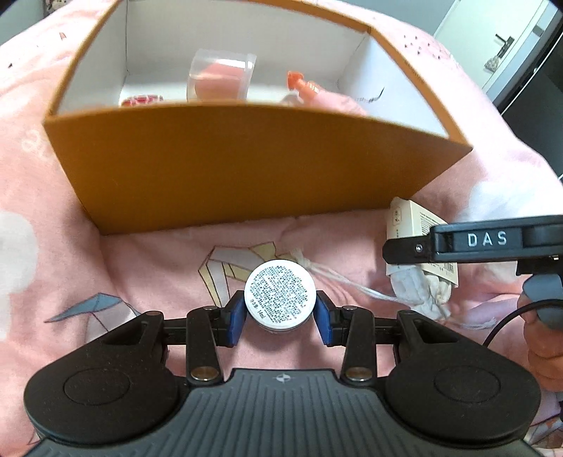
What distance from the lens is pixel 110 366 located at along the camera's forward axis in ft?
0.17

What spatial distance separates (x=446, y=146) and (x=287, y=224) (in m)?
0.15

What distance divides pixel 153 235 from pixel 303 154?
0.13 metres

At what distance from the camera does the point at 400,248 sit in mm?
167

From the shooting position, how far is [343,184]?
200mm

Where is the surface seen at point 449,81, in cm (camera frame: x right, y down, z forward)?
(57.2, -52.9, 65.4)

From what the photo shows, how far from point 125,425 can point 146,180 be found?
0.13 metres

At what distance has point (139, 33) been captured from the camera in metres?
0.19

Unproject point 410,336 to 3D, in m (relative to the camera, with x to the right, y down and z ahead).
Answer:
(0.043, 0.035, 0.077)

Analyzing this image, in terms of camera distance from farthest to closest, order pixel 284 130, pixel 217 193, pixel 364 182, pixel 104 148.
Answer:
1. pixel 364 182
2. pixel 217 193
3. pixel 284 130
4. pixel 104 148

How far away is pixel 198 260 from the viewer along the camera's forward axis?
0.19 meters

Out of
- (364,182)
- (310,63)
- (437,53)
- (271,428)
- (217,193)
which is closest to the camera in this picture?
(271,428)

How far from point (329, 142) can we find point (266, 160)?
0.04 meters

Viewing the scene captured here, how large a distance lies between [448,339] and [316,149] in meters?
0.12

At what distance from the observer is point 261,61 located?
29.3 centimetres

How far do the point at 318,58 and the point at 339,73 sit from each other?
0.154ft

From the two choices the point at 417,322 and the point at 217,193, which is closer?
the point at 417,322

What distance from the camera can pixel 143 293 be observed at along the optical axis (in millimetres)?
166

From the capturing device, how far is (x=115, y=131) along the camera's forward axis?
9.2 cm

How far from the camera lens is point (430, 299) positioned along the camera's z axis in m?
0.17

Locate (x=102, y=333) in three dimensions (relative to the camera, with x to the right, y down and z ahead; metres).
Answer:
(-0.111, 0.061, 0.125)

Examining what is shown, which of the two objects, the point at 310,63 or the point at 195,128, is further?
the point at 310,63

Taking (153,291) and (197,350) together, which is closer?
(197,350)
